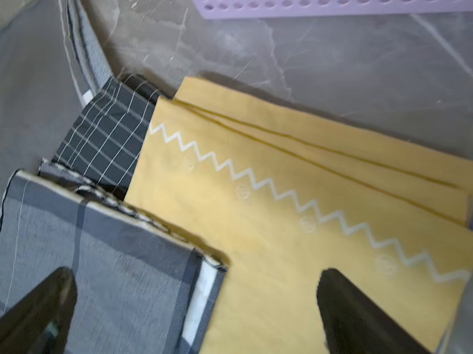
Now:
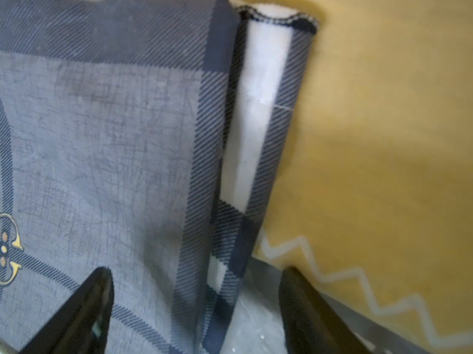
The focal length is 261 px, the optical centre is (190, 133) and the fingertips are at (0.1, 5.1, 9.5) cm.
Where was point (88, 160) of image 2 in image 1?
[123, 303]
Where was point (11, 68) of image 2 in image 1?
[93, 245]
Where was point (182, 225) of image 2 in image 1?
[163, 347]
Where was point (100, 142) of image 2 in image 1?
[132, 296]
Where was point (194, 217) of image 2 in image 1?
[169, 344]
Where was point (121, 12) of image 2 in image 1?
[153, 241]
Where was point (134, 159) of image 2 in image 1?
[146, 309]
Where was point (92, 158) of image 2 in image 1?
[126, 303]
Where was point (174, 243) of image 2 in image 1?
out of view
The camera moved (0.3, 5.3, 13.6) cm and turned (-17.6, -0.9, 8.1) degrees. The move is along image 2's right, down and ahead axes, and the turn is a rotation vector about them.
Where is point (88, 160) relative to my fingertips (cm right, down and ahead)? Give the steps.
In image 1: (123, 303)
Lens distortion: small, but non-square pixels can throw off triangulation
Depth ≈ 10.3 cm
Right of the camera = (x - centre x) · depth / focal length = (88 - 190) · 10.3 / 261 = -4.0 cm
Down from the camera = (y - centre y) · depth / focal length = (160 - 133) · 10.3 / 261 = 1.1 cm
From the fingertips = (right, down, depth) - fingertips = (-4.0, 1.1, 10.3) - (0.1, 5.1, 9.5) = (-4.1, -4.0, 0.8) cm
Would the fingertips close on that exact spot? no
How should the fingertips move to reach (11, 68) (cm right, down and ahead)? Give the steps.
In image 1: (93, 245)
Lens distortion: small
With the camera's turn undone = (93, 245) rotated by (17.6, 0.9, -8.1) degrees = (115, 169)
Disparity in x = 115 - 11 = 104 px
Pixels from centre = 115 - 190 = -75 px
Depth = (focal length · move right - pixels from centre · move ahead) / disparity = (261 · 0.3 - (-75) · 13.6) / 104 = (78.3 - (-1020)) / 104 = 1098.3 / 104 = 10.6 cm
Right of the camera = (x - centre x) · depth / focal length = (11 - 190) · 10.6 / 261 = -7.3 cm
Down from the camera = (y - centre y) · depth / focal length = (68 - 133) · 10.6 / 261 = -2.6 cm
From the fingertips = (right, down, depth) - fingertips = (-7.3, -2.6, 10.6) - (0.1, 5.1, 9.5) = (-7.4, -7.7, 1.1) cm
Would the fingertips close on that exact spot? no
